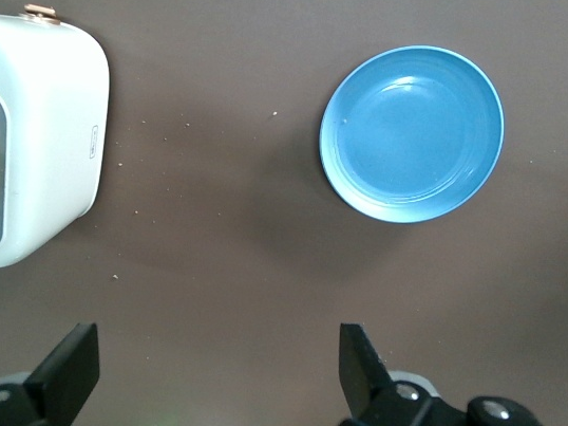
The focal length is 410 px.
If the next step is backing off from the white toaster @ (21, 79), which way, right or left in the camera image, should the gripper head?
A) left
B) right
Answer: B) right
Would the white toaster @ (21, 79) be cut away before the middle if you cropped the photo bit by bit from its right side?
A) no
B) yes
Answer: A) no
Swinging the camera left or right would put the blue plate @ (413, 127) farther from the centre of view. Which is it?
A) right
B) left
Answer: B) left
To tow the blue plate @ (413, 127) further from the centre of the photo, which side of it should the rope be tied to, right or left?
A) right
B) left
Answer: A) right
